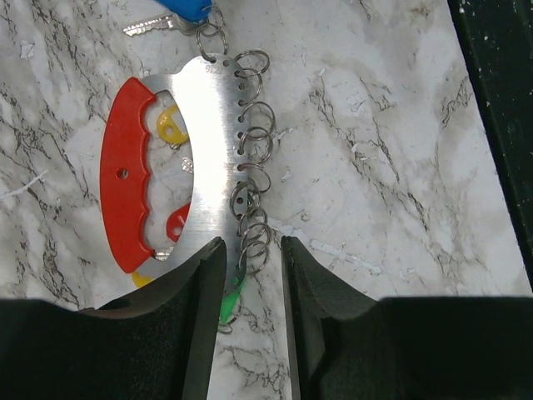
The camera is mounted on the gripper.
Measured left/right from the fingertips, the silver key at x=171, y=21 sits 0.053 meters to the left.
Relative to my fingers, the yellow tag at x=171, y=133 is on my left.
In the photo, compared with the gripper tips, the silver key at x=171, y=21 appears higher.
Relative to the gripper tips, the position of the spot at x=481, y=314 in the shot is lower.
